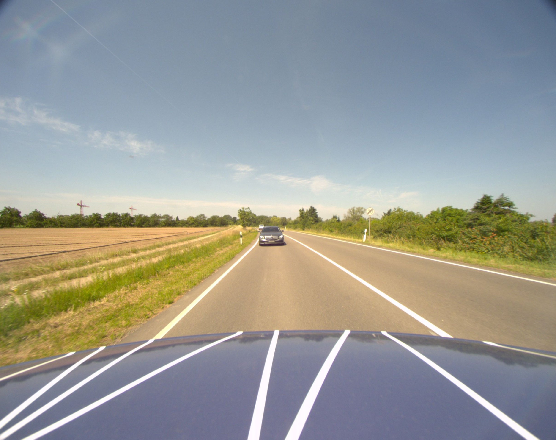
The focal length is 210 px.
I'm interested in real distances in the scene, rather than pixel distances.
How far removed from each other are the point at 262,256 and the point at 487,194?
56.9 metres

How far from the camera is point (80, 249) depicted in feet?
48.2

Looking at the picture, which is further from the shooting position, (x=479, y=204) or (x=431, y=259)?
(x=479, y=204)

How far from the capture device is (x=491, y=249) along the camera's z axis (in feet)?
32.2

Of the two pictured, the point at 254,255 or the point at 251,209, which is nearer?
the point at 254,255

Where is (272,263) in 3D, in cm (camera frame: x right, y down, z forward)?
(-25, 189, 890)

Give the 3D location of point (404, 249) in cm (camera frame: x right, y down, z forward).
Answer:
(761, 178, 1257)

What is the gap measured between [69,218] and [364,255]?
10295 cm

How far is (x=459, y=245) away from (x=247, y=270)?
1260 cm

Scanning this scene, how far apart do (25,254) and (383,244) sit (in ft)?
78.3

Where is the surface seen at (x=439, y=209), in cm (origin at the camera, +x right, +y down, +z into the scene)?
(4397, -293, 5732)

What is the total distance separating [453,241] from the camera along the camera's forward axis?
1257cm

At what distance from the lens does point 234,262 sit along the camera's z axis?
31.1 ft

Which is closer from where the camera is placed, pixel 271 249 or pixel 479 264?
pixel 479 264

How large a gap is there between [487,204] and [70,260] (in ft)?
209

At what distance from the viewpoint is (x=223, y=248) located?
15470mm

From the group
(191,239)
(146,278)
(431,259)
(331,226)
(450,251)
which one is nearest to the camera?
(146,278)

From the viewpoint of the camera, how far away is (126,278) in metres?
6.33

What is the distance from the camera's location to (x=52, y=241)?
21.2 m

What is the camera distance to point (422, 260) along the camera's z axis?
864cm

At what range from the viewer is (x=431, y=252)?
1204 cm

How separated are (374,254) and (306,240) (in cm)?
1039

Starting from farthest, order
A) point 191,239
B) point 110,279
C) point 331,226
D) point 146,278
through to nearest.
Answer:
point 331,226 > point 191,239 > point 146,278 > point 110,279
